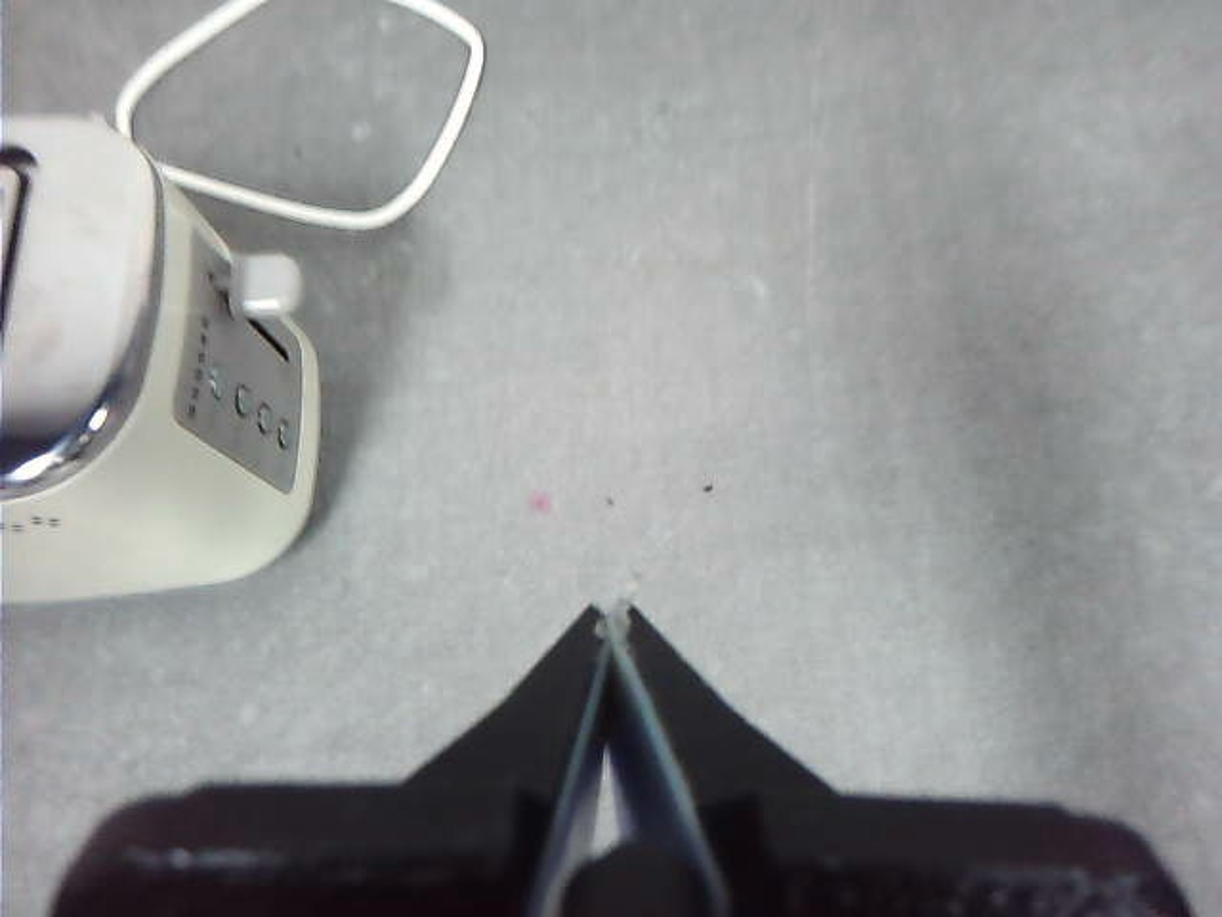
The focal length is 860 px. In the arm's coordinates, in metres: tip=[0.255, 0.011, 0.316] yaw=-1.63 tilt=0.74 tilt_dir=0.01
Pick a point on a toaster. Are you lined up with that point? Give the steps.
Toaster: at (113, 438)
Where the gripper would land if it went straight down: (656, 736)
Gap right in the picture ≈ -0.177 m
Gap up in the picture ≈ 0.084 m
Picture right, in the arm's axes = (cos(yaw), sin(yaw)) = (cos(-1.63), sin(-1.63)) = (-0.059, -0.998)
Picture up, in the arm's axes = (-sin(yaw), cos(yaw)) = (0.998, -0.059)
Move = gap right × picture right + gap up × picture up = -0.177 × (-0.059, -0.998) + 0.084 × (0.998, -0.059) = (0.094, 0.172) m
Target = tip + move = (0.255, 0.011) + (0.094, 0.172) = (0.349, 0.183) m
Length of the move = √(0.094² + 0.172²) = 0.196 m
Lined up (within 0.02 m)? 0.196 ≥ 0.02, so no
